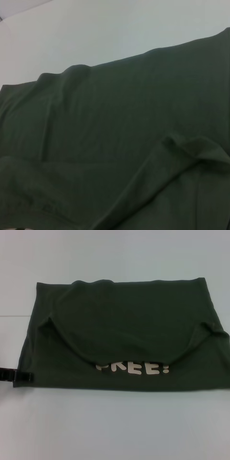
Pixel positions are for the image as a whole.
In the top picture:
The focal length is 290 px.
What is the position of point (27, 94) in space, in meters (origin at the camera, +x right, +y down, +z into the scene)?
(-0.177, -0.043, 0.607)

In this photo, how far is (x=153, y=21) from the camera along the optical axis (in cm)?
59.0

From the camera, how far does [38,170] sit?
1.377ft

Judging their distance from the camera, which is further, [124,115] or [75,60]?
[75,60]

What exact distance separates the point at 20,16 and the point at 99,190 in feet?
2.986

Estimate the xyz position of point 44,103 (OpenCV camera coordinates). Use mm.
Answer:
(-130, -22, 550)

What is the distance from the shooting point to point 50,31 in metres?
0.825

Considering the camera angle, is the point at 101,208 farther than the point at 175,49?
No

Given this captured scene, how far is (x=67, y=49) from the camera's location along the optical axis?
684 mm

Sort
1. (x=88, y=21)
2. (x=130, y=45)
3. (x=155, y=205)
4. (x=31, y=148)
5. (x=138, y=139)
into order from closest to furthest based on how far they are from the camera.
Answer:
(x=155, y=205)
(x=138, y=139)
(x=31, y=148)
(x=130, y=45)
(x=88, y=21)

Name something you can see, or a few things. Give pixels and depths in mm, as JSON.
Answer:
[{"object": "shirt", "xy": [119, 135], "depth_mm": 397}]

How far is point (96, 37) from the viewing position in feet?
2.164

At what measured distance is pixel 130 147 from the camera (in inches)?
14.61

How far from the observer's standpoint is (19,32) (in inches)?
37.18

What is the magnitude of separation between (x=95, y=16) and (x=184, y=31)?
12.43 inches

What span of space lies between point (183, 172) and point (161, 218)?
5.4 centimetres

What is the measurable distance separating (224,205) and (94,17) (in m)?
0.608

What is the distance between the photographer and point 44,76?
62.9 cm
